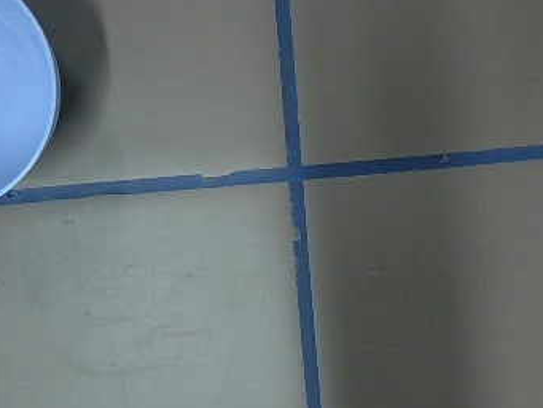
Let me know the depth of pixel (x=177, y=104). Give it in centimetres. Round it. Spell it out.
Answer: Fifty centimetres.
Tell me the distance from the viewpoint to pixel (x=117, y=305). Give it in centimetres. Round it. Spell it out.
Answer: Fifty-two centimetres.
Pixel (x=107, y=351) to pixel (x=462, y=102), how far? Give it in centimetres. Round it. Spell it out.
Answer: Thirty centimetres.
What's the distance to pixel (x=244, y=160) from the camera position? Give it in centimetres. Round it. Spell it out.
Answer: Fifty-one centimetres.
